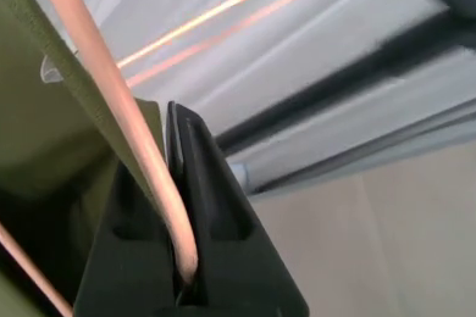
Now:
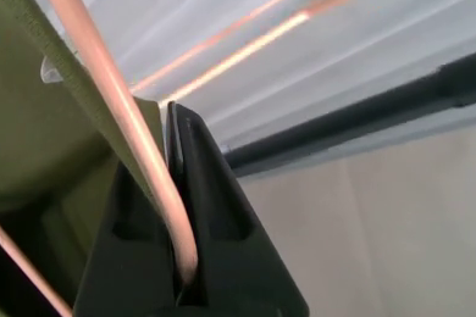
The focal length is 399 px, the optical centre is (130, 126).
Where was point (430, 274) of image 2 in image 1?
[453, 290]
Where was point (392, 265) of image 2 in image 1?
[413, 280]
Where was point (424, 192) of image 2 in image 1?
[443, 204]
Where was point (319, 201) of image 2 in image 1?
[335, 216]
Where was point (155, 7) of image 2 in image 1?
[164, 25]
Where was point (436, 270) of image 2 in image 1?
[459, 285]
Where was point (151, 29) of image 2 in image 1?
[162, 46]
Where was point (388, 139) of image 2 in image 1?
[404, 151]
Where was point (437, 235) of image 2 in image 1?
[459, 249]
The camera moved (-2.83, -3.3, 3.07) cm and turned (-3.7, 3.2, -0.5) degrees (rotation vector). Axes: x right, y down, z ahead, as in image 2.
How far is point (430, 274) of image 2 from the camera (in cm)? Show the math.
Same point in image 1: (453, 290)
Lens distortion: too large to triangulate
Estimated depth ≈ 100.1 cm
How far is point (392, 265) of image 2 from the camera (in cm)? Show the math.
Same point in image 1: (413, 280)
Lens distortion: too large to triangulate
Estimated depth ≈ 106.5 cm
